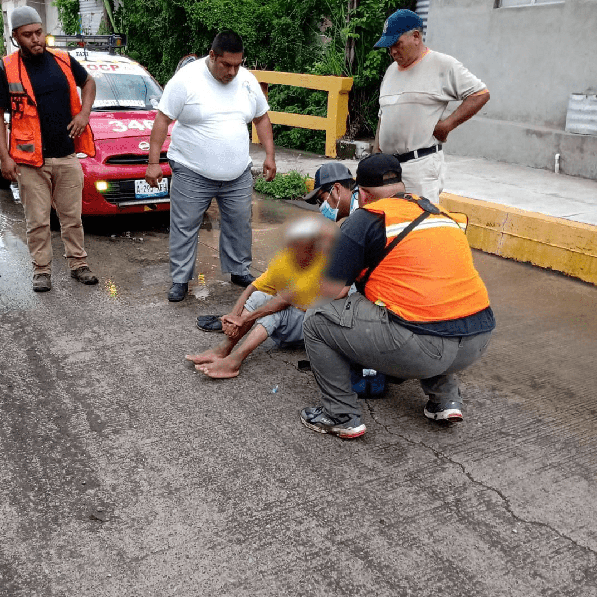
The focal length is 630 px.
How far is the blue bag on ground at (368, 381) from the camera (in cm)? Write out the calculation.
Opposite edges: (351, 381), (385, 381)
Physical size ≈ 17.9 cm
Size in pixels = 385 − 351 = 34 px
Depth = focal length × physical size / size in pixels = 630 × 17.9 / 34 = 331.7 cm
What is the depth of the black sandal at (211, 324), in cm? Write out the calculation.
Opposite edges: (196, 323), (221, 323)
Physical size ≈ 16.5 cm
Size in pixels = 221 − 196 = 25 px
Depth = focal length × physical size / size in pixels = 630 × 16.5 / 25 = 415.8 cm
